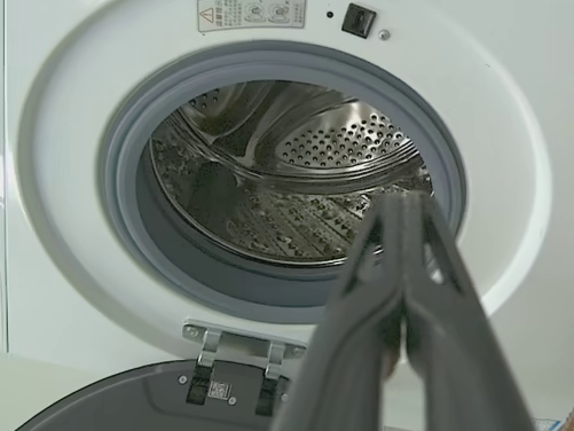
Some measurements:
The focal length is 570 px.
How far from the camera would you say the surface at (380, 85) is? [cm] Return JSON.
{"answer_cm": 45.7}

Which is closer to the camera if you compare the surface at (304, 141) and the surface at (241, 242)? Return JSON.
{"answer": "surface at (241, 242)"}

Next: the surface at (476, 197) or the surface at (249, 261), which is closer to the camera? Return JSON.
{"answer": "surface at (476, 197)"}

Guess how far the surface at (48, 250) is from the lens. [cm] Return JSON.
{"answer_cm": 60.4}

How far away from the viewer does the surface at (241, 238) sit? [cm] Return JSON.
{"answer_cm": 71.6}

